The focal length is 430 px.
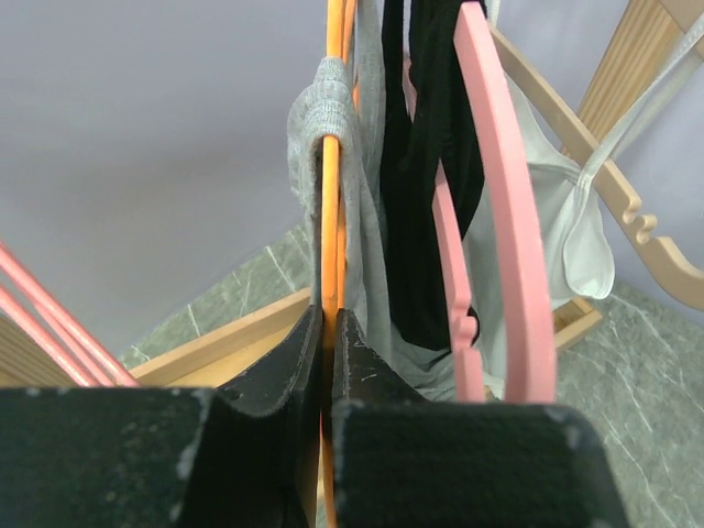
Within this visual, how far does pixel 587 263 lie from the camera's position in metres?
0.30

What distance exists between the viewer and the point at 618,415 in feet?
1.74

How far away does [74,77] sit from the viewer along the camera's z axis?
36.4 cm

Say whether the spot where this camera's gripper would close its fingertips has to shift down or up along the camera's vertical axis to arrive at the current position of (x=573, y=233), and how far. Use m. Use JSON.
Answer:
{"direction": "up", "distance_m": 0.040}

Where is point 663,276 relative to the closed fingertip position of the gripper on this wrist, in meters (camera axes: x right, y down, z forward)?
(0.159, -0.013, 0.059)

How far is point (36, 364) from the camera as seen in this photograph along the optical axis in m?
0.25

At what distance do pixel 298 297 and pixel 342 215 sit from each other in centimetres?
44.3

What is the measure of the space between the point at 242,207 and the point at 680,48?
20.48 inches

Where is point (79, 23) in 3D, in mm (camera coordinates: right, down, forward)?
(-219, -197, 345)

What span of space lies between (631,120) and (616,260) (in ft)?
1.66

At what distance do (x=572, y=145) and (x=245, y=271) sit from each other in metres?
0.51

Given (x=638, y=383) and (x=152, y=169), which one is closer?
(x=152, y=169)

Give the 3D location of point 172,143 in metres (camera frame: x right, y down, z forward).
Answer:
(-0.197, -0.136, 0.473)

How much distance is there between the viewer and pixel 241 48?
18.48 inches

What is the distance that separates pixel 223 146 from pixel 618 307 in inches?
23.32

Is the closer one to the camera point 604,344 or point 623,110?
point 623,110

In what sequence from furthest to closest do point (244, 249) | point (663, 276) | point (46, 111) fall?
point (244, 249) > point (46, 111) > point (663, 276)

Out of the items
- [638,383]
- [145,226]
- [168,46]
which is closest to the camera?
[168,46]

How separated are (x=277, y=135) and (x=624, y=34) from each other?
401 millimetres

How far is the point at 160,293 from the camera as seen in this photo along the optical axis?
587 millimetres

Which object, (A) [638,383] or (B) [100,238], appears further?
(A) [638,383]

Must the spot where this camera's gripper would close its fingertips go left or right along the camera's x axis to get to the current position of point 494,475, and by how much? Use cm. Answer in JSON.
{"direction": "right", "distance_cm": 1.6}

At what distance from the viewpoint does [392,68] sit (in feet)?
0.72

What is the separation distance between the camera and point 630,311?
24.32 inches

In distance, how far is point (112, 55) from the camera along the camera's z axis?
37.7 centimetres

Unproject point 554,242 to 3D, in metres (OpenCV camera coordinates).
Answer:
(0.143, -0.017, 0.301)

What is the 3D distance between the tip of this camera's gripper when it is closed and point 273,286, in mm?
512
